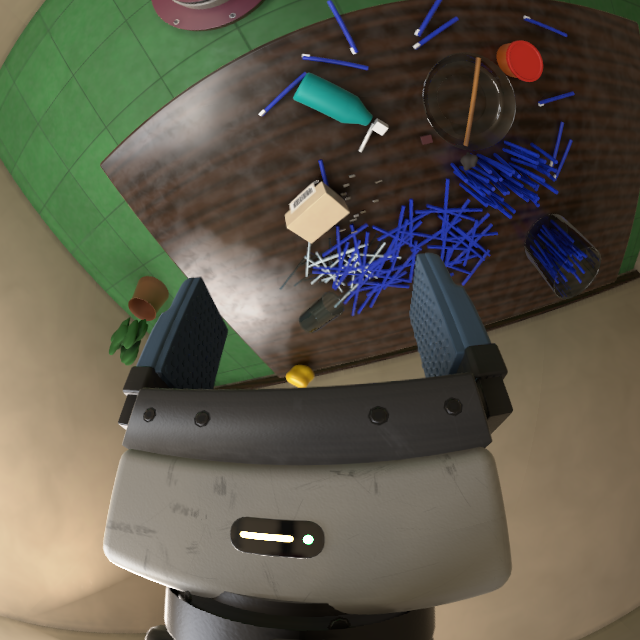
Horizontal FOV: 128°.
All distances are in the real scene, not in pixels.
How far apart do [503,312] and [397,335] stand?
42.1cm

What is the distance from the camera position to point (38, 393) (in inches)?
42.91

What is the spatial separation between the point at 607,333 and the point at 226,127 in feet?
8.594

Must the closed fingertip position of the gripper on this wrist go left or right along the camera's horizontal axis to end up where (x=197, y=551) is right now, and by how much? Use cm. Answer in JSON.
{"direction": "left", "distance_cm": 2.1}

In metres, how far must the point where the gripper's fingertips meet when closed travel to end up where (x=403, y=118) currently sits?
0.578

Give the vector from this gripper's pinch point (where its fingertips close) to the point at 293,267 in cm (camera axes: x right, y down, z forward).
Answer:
(-7.0, -13.5, 65.8)

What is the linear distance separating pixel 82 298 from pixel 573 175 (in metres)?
2.678

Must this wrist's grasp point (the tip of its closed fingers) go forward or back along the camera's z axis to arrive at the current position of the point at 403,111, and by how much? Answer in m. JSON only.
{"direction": "forward", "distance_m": 0.344}

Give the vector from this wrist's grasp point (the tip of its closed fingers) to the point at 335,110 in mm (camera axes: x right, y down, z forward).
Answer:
(34, -383, 307)

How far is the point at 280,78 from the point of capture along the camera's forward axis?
428mm

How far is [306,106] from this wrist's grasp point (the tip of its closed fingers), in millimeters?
551

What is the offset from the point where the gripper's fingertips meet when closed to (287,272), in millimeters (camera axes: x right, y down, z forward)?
(-88, -124, 670)

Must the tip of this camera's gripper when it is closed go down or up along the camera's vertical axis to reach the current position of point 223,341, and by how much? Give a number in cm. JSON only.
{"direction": "down", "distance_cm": 2.2}

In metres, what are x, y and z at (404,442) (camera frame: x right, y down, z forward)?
(0.018, 0.026, 0.056)

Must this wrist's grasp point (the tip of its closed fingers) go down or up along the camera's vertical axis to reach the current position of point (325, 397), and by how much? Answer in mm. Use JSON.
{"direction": "down", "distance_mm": 30}

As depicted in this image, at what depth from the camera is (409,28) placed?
332 millimetres

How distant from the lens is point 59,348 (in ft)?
4.328

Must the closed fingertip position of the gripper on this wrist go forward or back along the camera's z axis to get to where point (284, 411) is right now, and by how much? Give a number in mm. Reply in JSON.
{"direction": "back", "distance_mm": 66}

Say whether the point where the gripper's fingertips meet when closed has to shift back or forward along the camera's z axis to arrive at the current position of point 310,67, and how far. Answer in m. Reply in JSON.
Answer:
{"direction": "forward", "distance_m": 0.281}

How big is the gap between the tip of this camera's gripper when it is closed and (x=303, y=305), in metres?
0.768
